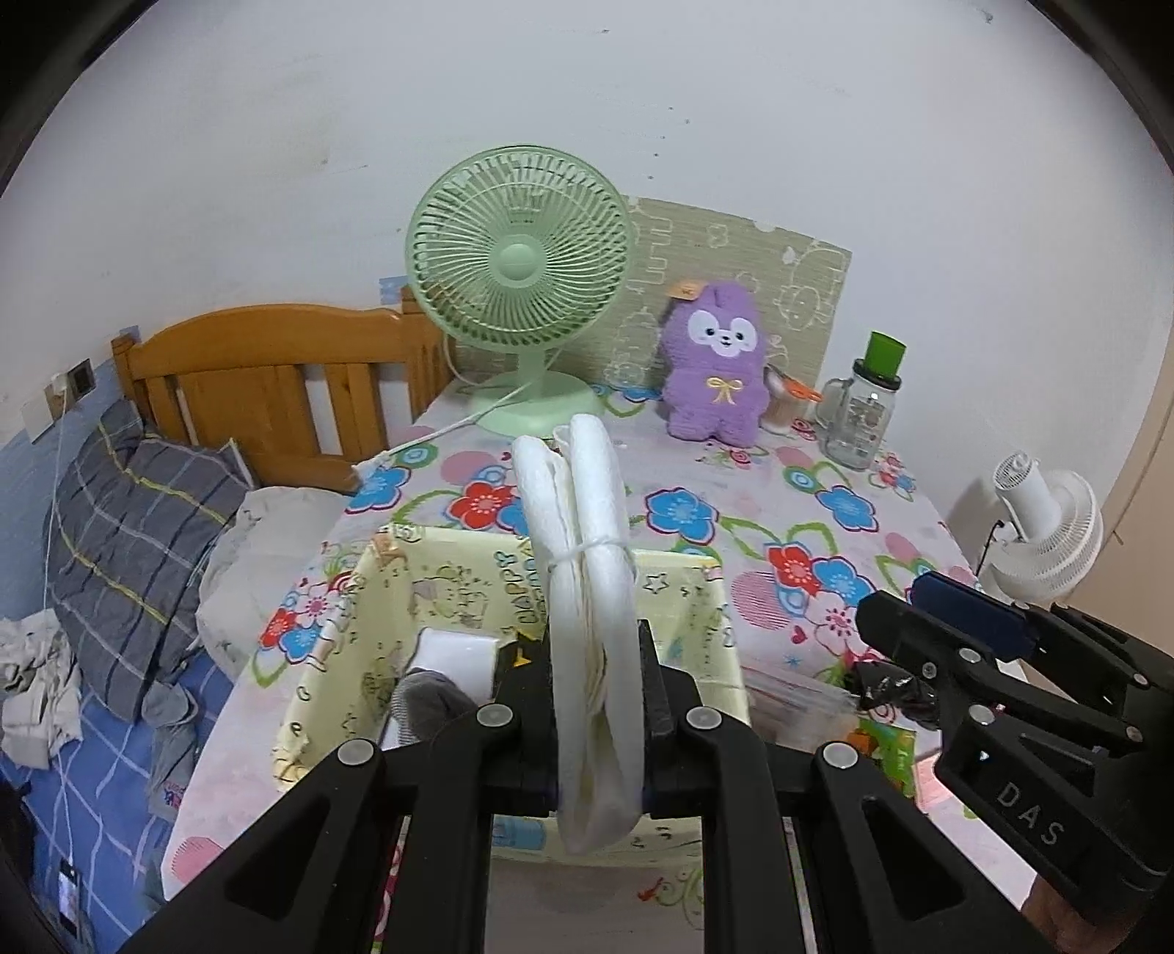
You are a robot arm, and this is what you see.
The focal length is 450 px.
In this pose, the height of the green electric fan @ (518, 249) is 30.7 cm.
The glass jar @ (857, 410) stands 13.3 cm high.
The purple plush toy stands 16.7 cm high.
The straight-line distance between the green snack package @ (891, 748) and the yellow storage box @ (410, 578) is 33.7 cm.
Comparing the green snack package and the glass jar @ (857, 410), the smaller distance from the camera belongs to the green snack package.
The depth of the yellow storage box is 26.0 cm.
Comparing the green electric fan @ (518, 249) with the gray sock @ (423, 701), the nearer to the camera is the gray sock.
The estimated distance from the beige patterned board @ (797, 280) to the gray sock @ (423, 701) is 66.2 cm.
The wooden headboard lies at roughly 58.5 cm from the camera.
